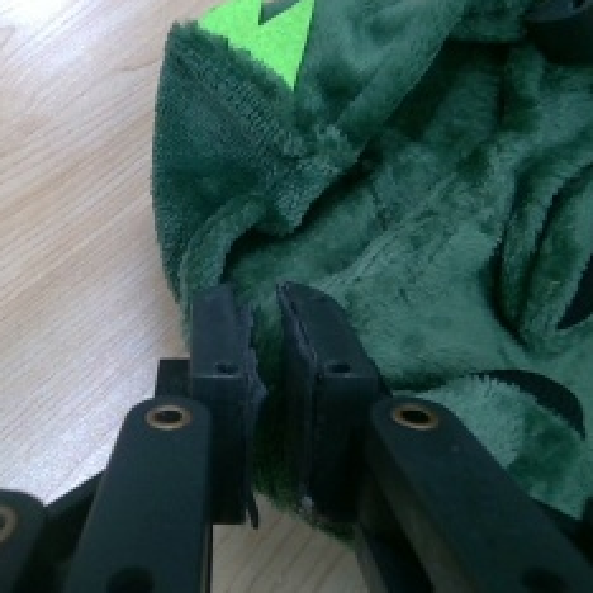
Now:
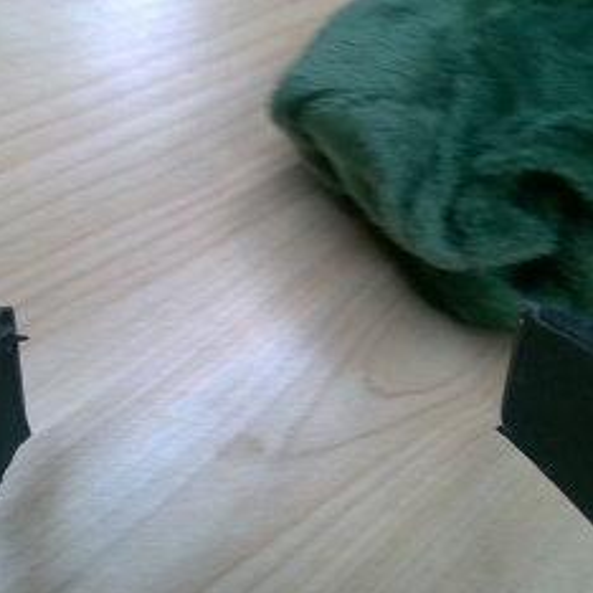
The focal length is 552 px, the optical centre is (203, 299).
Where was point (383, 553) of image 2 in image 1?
out of view
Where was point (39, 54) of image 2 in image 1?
[6, 438]
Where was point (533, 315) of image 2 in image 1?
on the gripper
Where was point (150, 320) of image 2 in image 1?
out of view
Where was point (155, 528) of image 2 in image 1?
out of view
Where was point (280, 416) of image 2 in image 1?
out of view
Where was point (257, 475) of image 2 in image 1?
out of view
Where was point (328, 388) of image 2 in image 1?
out of view
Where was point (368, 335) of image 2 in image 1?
out of view
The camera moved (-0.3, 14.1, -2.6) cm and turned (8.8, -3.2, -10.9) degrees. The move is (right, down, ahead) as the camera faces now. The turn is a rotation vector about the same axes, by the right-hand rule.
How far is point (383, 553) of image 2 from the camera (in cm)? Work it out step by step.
In image 1: out of view, so can't triangulate
Depth by eye ≈ 11.8 cm
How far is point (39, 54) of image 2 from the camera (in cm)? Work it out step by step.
In image 1: (6, 438)
Lens distortion: small
Corrected for the turn = (6, 438) rotated by (-8.8, 3.2, 10.9) degrees = (0, 489)
Shift in y = 489 - 54 = 435 px
Pixels from centre = 489 - 299 = 190 px
Depth = (focal length * move down - pixels from centre * move ahead) / shift = (552 * 14.1 - 190 * (-2.6)) / 435 = (7783.2 - (-494)) / 435 = 8277.2 / 435 = 19.0 cm
